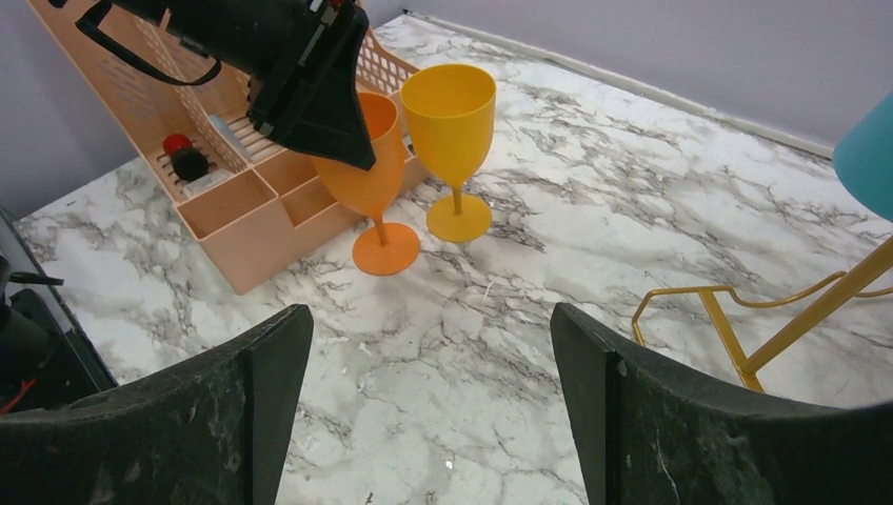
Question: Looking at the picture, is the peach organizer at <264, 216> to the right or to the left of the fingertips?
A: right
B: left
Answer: B

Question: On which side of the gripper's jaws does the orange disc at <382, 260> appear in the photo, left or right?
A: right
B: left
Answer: B

